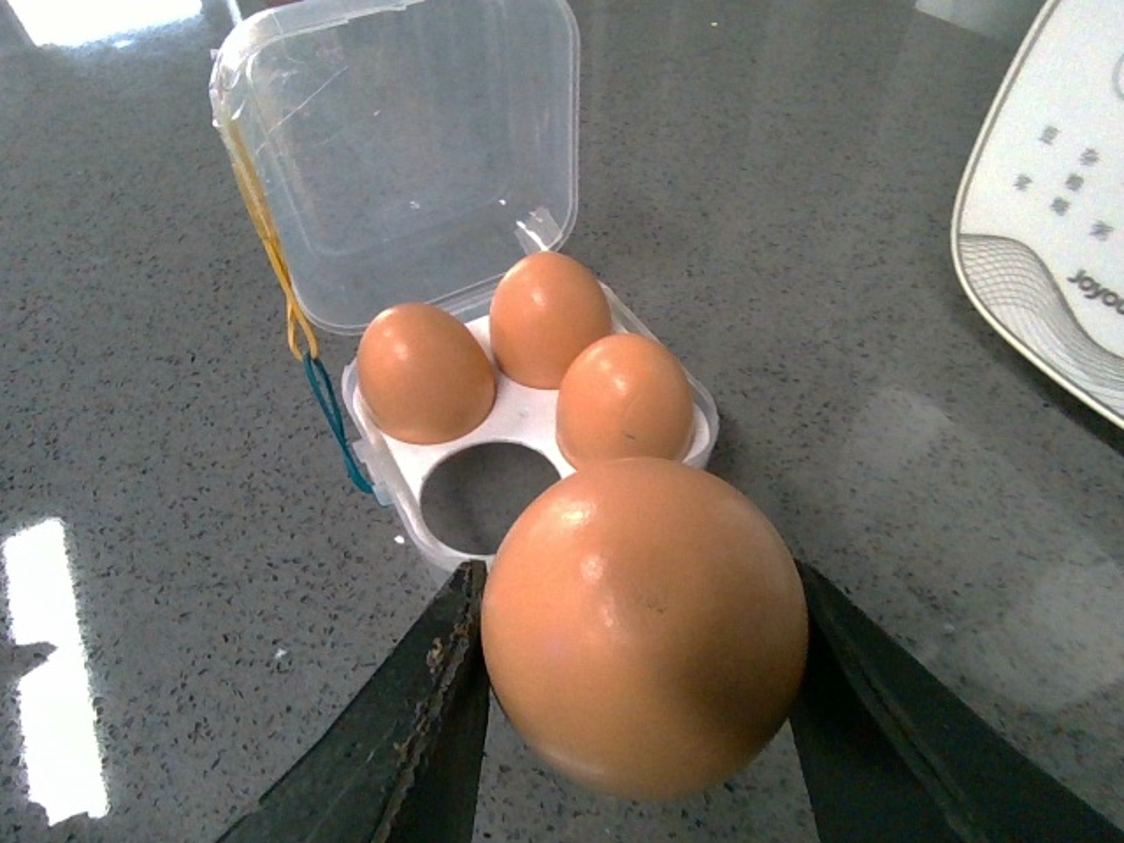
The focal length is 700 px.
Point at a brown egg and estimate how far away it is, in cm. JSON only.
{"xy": [645, 613], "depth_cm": 7.6}
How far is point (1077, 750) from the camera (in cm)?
18.7
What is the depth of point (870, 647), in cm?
7.9
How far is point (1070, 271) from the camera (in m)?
0.228
